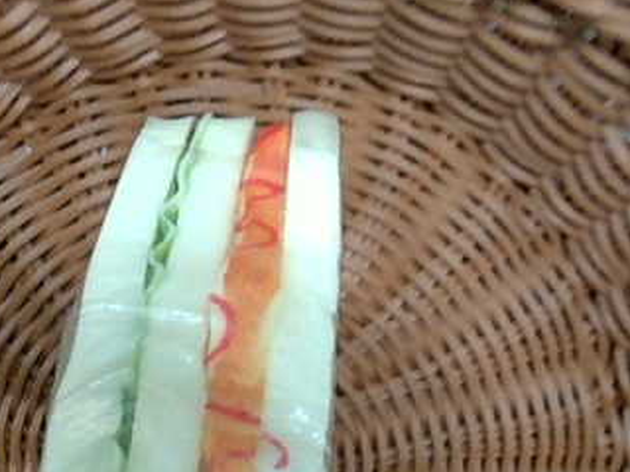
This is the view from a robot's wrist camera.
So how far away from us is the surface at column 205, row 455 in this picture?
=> 12.5 centimeters
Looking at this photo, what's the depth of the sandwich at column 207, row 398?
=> 13.0 centimeters
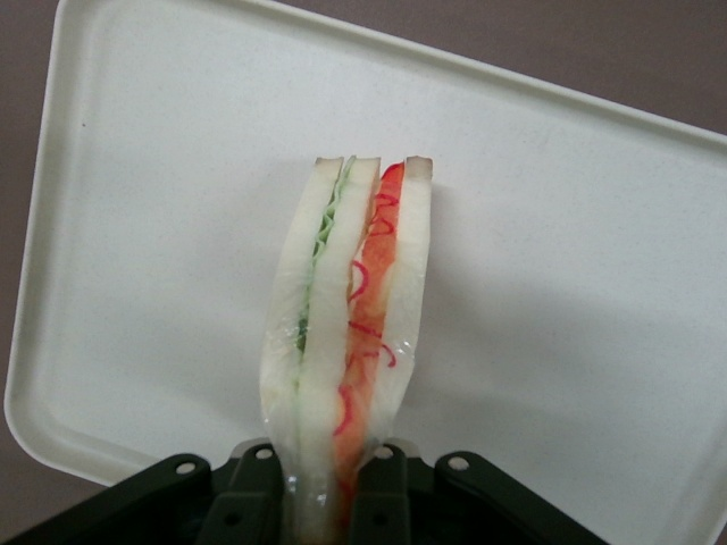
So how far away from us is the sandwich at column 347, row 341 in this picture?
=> 12.0 centimeters
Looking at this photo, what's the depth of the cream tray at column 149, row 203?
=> 22.5 centimeters
